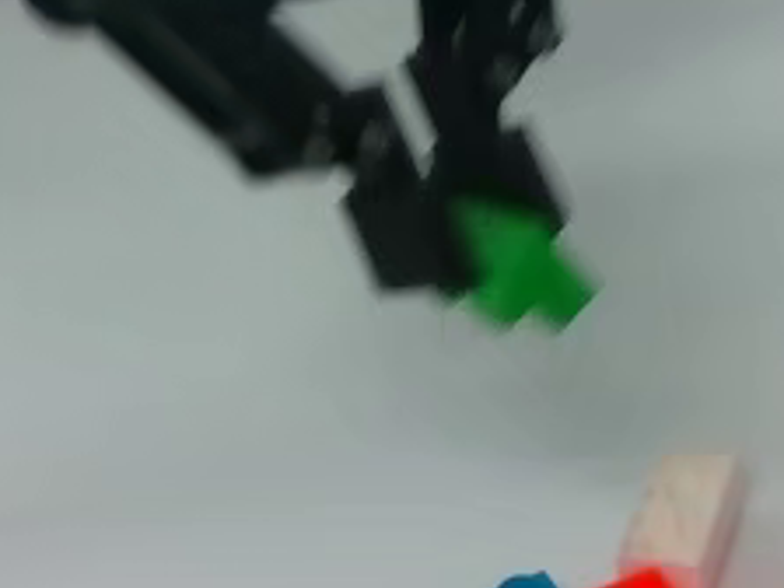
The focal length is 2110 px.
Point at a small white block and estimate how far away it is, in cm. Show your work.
Pixel: (687, 516)
Edge pixels: (640, 499), (734, 538)
Size in pixels = √((734 - 640)² + (538 - 499)²) = 102 px
Physical size ≈ 1.8 cm
Depth = focal length × physical size / size in pixels = 2110 × 1.8 / 102 = 37.2 cm
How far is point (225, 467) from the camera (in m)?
0.446
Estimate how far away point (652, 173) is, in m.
0.505
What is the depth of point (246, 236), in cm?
51.8
